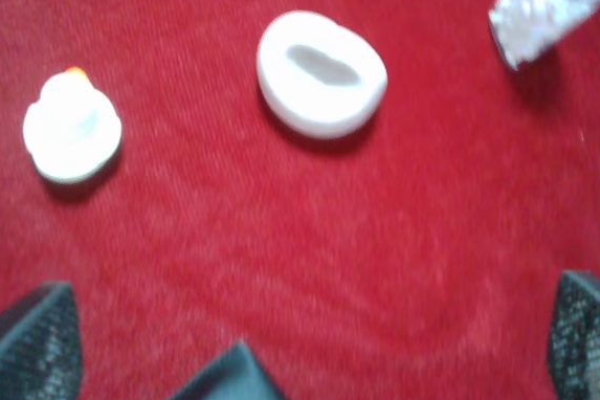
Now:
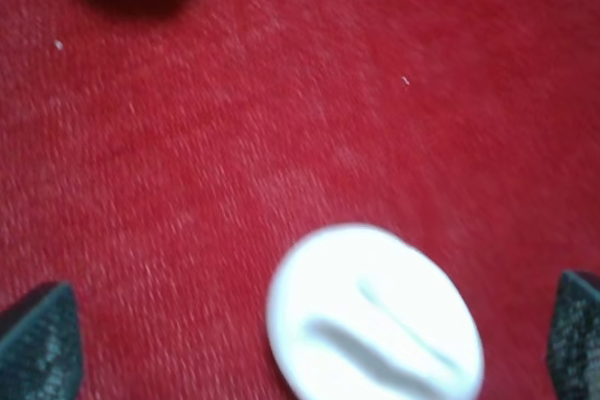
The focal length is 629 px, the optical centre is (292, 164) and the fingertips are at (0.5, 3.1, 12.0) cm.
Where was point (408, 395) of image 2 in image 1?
[344, 85]
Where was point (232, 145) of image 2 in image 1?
out of view
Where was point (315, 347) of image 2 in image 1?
[287, 67]
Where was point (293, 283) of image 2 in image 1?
[270, 37]
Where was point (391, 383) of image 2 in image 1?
[334, 82]
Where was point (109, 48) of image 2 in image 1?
out of view
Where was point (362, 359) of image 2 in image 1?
[315, 71]
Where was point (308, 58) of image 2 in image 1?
out of view
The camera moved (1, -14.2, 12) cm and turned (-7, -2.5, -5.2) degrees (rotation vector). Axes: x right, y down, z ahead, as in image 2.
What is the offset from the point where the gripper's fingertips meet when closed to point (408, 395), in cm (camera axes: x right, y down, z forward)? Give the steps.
In image 1: (344, 85)
Lens distortion: small
Corrected for the turn = (344, 85) rotated by (7, 2.5, 5.2) degrees = (384, 11)
Shift in y = 11 − 395 = -384 px
Pixels from centre = 11 − 164 = -153 px
Depth = (focal length × move down − pixels from centre × move ahead) / shift = (629 × (-14.2) − (-153) × 12) / (-384) = (-8931.8 − (-1836)) / (-384) = -7095.8 / (-384) = 18.5 cm
Right of the camera = (x − centre x) × depth / focal length = (408 − 292) × 18.5 / 629 = 3.4 cm
Down from the camera = (y − centre y) × depth / focal length = (395 − 164) × 18.5 / 629 = 6.8 cm
From the fingertips = (right, down, depth) − fingertips = (3.4, 6.8, 18.5) − (0.5, 3.1, 12.0) = (2.9, 3.7, 6.5) cm
Would closing now pinch that exact spot? no
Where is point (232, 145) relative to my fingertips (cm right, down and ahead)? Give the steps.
In image 1: out of view, so can't triangulate
Depth ≈ 23.1 cm
Right of the camera = (x − centre x) × depth / focal length = (232 − 292) × 23.1 / 629 = -2.2 cm
Down from the camera = (y − centre y) × depth / focal length = (145 − 164) × 23.1 / 629 = -0.7 cm
From the fingertips = (right, down, depth) − fingertips = (-2.2, -0.7, 23.1) − (0.5, 3.1, 12.0) = (-2.7, -3.8, 11.1) cm
Would closing now pinch that exact spot? no
